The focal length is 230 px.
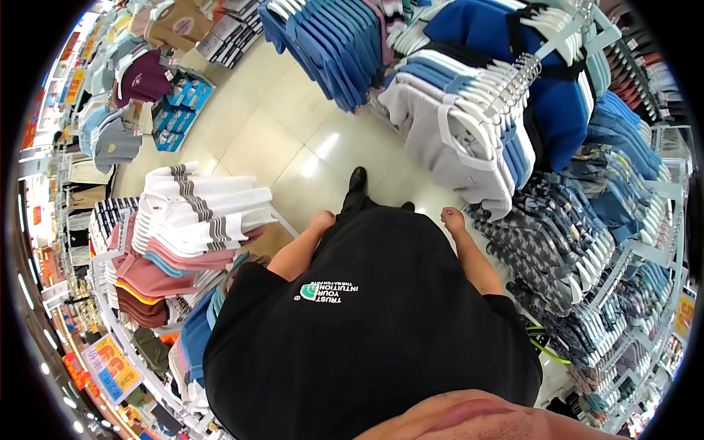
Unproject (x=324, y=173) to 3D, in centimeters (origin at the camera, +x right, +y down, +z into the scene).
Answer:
(-23.7, -39.3, 153.2)

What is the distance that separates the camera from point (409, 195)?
153.8 centimetres

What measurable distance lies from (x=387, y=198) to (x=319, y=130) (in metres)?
0.695

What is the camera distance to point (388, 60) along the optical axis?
63.1 centimetres

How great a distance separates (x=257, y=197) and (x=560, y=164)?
147.9cm

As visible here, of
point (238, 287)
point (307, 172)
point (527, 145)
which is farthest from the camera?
point (307, 172)

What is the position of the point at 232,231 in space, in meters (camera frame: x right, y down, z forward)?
(-0.526, 0.009, 0.835)

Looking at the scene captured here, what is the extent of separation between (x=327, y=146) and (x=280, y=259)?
1227mm

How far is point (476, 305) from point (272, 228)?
1.513 metres

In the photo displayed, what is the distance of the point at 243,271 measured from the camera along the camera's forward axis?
35.5 centimetres

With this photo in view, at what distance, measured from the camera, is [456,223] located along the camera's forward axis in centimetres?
67.6

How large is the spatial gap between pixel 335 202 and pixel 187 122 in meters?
1.808

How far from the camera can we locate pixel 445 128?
445 mm

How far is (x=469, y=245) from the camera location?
0.596 metres

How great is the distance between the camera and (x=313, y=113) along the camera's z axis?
1475 millimetres

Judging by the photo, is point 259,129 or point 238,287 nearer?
point 238,287

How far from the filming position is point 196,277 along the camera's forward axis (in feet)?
2.753

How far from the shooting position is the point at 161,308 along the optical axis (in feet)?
2.246

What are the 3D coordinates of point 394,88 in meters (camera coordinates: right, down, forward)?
(0.095, -0.366, 0.499)

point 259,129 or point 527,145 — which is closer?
point 527,145

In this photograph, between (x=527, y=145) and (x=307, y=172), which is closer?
(x=527, y=145)

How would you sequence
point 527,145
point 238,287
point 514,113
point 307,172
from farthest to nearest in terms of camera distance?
point 307,172, point 527,145, point 514,113, point 238,287

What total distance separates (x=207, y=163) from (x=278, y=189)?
92.0 centimetres
